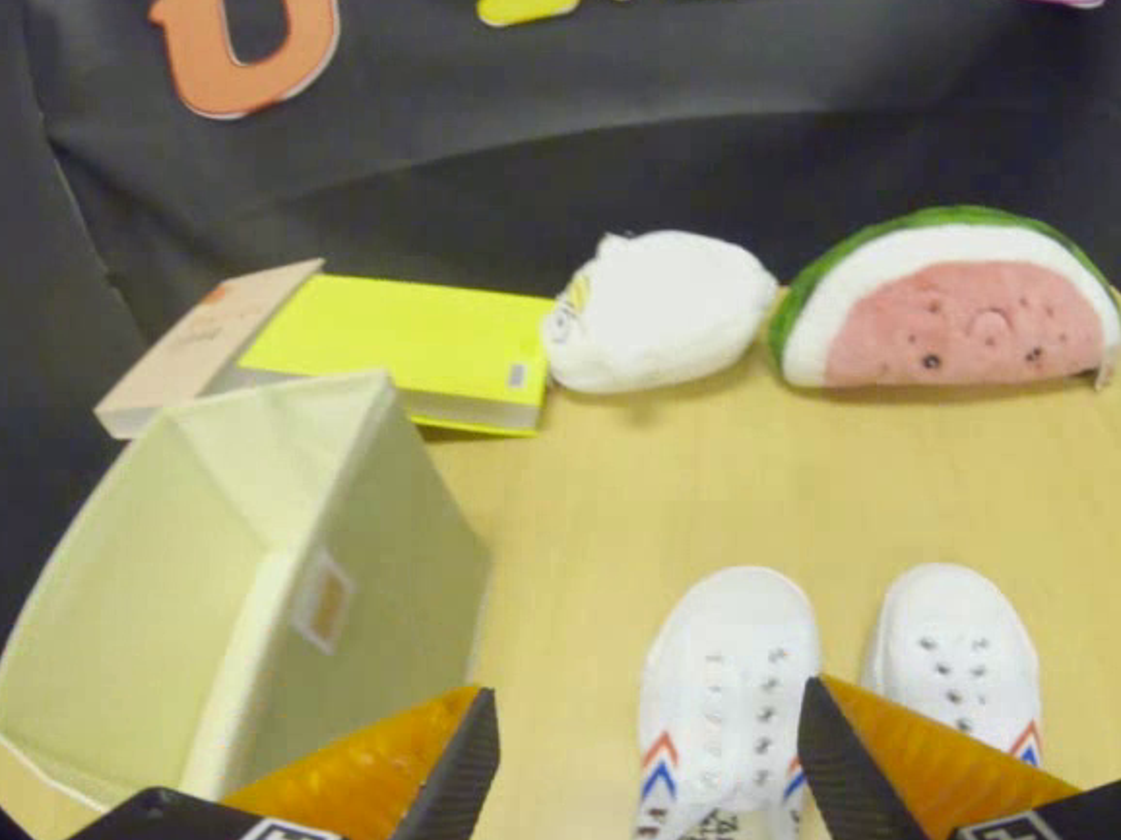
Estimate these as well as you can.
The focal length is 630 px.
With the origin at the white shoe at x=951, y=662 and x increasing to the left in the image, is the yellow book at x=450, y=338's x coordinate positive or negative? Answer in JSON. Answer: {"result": "positive"}
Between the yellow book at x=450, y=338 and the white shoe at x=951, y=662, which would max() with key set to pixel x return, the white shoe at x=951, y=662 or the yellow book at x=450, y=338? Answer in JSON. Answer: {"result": "the white shoe"}
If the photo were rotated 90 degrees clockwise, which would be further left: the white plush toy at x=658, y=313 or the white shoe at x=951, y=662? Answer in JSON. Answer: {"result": "the white shoe"}
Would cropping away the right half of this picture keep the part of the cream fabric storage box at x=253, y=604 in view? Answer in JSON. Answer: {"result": "yes"}
